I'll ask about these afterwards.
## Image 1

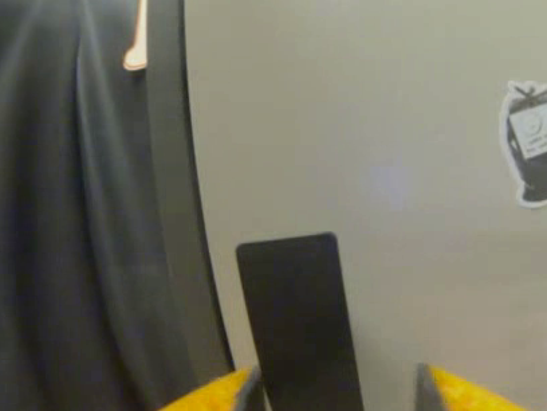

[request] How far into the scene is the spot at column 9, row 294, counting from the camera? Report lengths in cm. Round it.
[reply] 67
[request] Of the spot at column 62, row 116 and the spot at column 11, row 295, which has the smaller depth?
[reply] spot at column 11, row 295
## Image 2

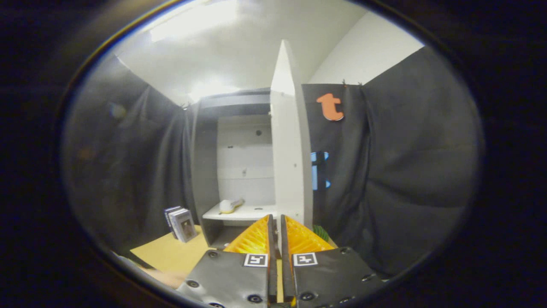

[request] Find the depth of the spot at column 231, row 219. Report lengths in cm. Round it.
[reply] 52
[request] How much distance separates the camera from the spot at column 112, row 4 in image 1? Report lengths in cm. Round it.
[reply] 86
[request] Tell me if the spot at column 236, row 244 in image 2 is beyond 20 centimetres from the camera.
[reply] No
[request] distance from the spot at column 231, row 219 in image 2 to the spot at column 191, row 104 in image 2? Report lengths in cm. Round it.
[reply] 125
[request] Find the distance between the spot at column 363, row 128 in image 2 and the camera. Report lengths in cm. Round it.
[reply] 93
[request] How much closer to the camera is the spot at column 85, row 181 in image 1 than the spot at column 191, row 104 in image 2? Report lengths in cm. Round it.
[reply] 25
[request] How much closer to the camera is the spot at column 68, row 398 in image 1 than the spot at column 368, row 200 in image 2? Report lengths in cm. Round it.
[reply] 20
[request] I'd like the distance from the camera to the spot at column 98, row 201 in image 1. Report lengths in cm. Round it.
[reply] 83
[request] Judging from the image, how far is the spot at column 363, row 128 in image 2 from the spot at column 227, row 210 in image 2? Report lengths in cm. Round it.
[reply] 112
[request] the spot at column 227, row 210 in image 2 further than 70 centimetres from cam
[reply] No
